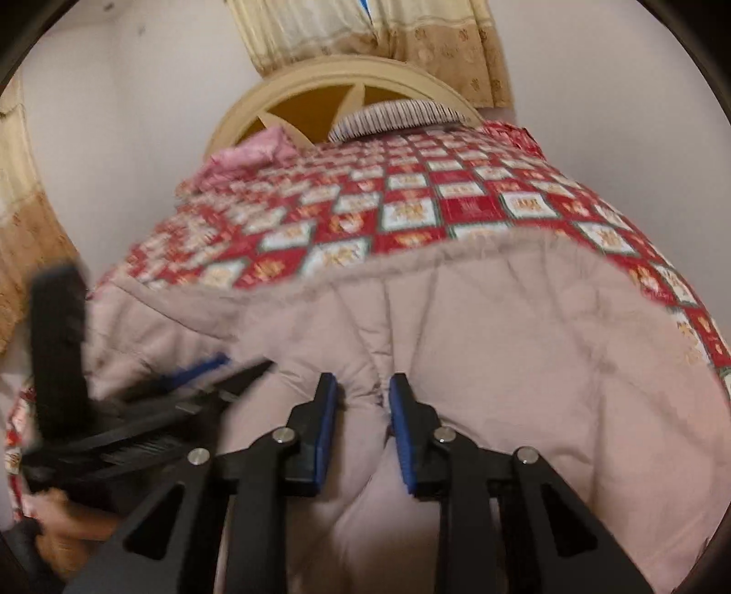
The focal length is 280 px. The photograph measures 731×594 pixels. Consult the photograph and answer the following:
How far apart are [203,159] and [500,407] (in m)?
2.04

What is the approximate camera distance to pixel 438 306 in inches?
5.71

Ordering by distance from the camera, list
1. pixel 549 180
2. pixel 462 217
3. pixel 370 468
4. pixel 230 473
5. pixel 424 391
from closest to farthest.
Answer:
1. pixel 230 473
2. pixel 370 468
3. pixel 424 391
4. pixel 462 217
5. pixel 549 180

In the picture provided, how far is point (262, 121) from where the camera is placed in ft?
4.39

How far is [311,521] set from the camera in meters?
0.07

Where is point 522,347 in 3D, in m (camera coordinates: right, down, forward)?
(0.082, 0.018, 0.121)

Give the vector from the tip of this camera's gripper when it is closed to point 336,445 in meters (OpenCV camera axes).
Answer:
(-0.008, 0.012, -0.037)

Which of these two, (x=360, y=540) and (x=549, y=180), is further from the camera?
(x=549, y=180)

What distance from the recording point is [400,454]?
75 millimetres

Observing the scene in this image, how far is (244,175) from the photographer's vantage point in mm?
1152

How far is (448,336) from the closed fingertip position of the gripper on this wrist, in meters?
0.05

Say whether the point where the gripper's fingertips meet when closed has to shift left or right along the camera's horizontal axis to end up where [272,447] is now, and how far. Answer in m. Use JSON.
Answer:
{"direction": "left", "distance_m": 0.024}

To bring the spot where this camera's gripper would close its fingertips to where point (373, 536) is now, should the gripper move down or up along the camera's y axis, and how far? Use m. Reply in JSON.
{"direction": "down", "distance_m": 0.034}

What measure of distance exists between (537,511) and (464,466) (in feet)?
0.08

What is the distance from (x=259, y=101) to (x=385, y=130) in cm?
84.3

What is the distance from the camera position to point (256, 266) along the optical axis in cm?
37.1

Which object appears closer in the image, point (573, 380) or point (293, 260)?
point (573, 380)

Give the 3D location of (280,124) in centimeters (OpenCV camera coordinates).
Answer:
(-45.0, -110.7, 135.5)

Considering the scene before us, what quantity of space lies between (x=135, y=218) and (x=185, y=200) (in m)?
0.61

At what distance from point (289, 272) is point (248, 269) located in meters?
0.08

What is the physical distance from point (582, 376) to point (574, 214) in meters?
0.35

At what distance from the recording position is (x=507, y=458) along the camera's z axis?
6.5cm

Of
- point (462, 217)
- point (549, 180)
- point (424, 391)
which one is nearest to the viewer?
point (424, 391)

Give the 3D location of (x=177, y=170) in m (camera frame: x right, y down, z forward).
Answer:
(-1.267, -0.996, 1.506)

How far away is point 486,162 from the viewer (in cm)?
54.5

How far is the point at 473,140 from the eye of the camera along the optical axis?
31.27 inches
